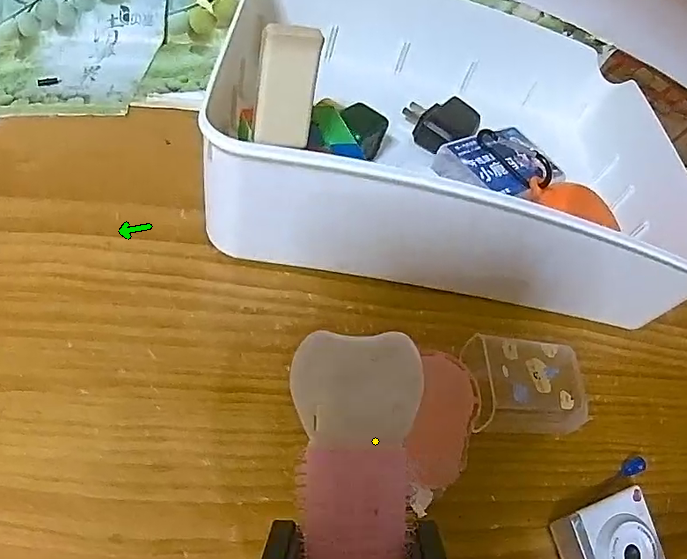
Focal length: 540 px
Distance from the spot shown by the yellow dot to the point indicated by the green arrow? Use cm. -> Looks like 23.0 centimeters.
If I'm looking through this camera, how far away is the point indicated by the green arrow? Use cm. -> Somewhere near 28.4 centimeters.
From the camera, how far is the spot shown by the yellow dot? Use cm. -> Close to 10.4 centimeters.
